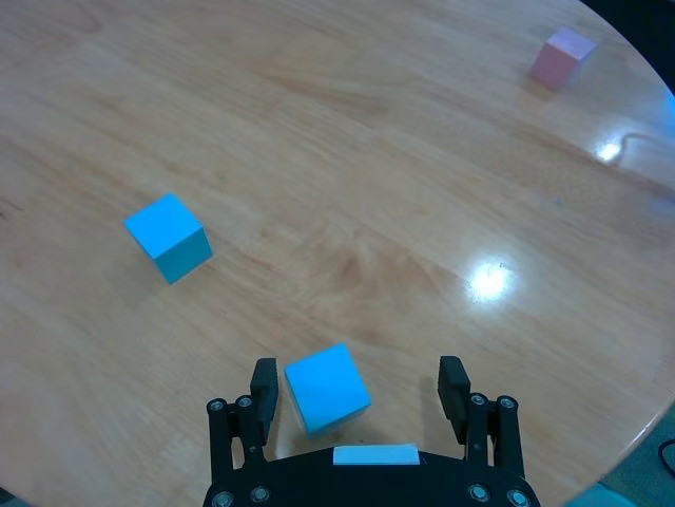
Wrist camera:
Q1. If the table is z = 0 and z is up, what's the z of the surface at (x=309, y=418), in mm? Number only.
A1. 30

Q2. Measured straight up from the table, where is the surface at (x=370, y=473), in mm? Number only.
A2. 103

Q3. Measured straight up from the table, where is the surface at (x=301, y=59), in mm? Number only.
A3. 0

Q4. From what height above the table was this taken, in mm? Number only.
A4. 216

